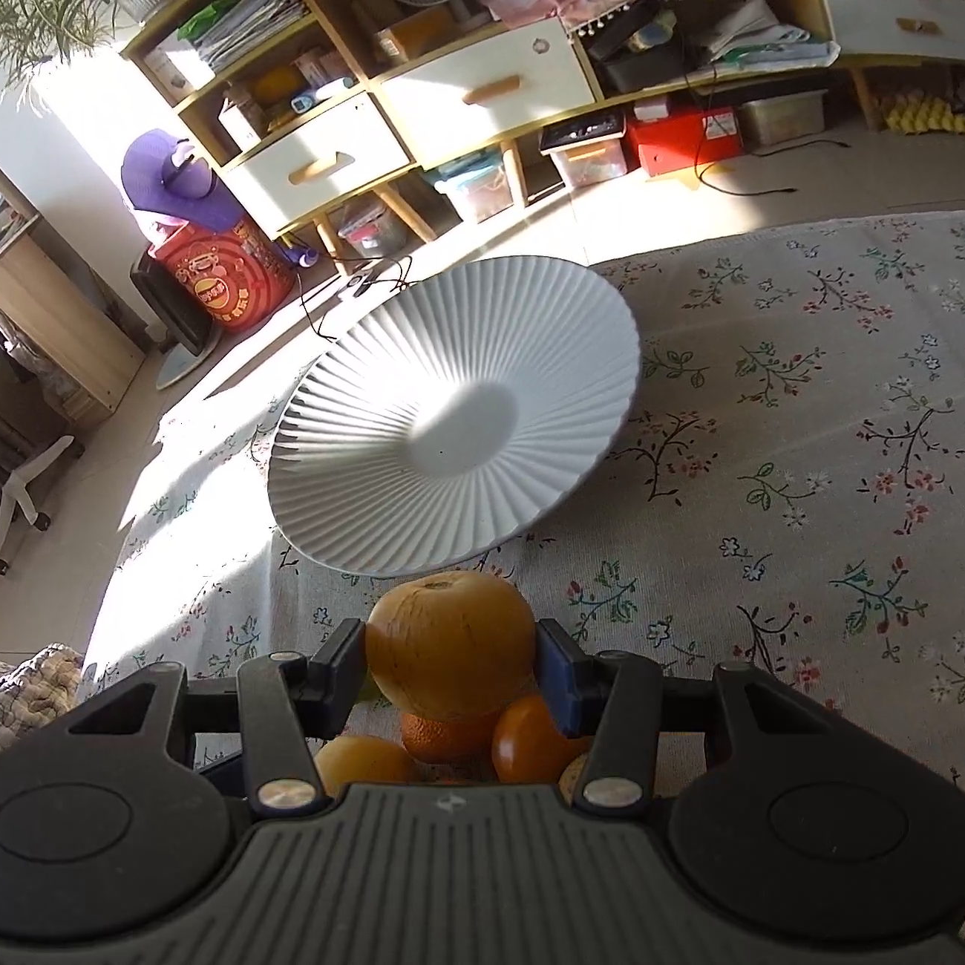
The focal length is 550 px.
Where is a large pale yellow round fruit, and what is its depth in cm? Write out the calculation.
Position in the image: (451, 641)
Endpoints: (450, 572), (450, 720)
Apparent size = 720 - 572 = 148 px
Physical size ~ 3.7 cm
Distance = focal length * physical size / apparent size = 550 * 3.7 / 148 = 13.8 cm
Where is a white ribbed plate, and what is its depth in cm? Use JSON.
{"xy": [472, 400], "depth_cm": 30.5}
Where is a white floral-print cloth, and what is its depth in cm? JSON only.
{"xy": [818, 497], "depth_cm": 18.8}
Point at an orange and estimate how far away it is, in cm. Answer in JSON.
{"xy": [435, 741], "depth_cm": 18.6}
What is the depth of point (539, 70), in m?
0.765
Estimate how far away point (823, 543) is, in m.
0.178
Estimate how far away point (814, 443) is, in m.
0.199
